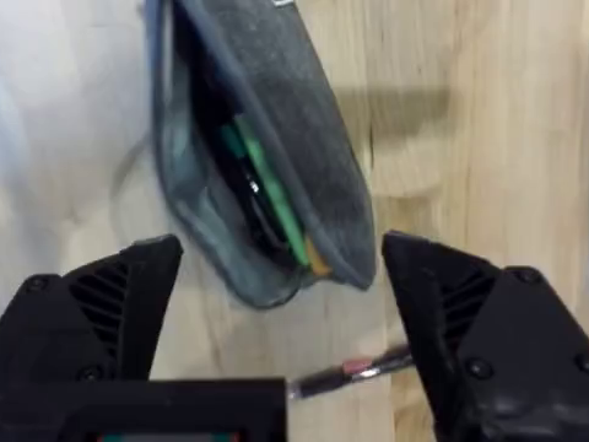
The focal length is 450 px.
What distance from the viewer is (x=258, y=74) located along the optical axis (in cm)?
19.9

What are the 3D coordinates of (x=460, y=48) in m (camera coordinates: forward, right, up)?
(0.286, 0.105, 0.109)

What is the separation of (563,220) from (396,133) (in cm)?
13.9

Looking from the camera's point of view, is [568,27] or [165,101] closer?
[165,101]

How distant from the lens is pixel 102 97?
0.931 feet

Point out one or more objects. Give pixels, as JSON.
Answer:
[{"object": "bag", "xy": [249, 149]}]

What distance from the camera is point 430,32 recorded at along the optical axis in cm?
28.2

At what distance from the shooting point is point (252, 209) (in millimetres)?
278

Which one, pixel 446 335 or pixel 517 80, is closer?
pixel 446 335

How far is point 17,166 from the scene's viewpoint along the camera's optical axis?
0.29m

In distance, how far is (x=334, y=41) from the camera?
28.1 centimetres

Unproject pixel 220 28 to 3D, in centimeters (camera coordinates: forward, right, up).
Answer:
(18.6, -3.1, 8.1)

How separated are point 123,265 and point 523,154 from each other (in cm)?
27.1

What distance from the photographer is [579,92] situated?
298mm

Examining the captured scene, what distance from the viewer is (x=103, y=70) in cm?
27.9

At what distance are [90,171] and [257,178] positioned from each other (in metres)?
0.12

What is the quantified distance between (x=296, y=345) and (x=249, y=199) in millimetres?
134

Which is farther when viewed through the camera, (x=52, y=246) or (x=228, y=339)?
(x=228, y=339)
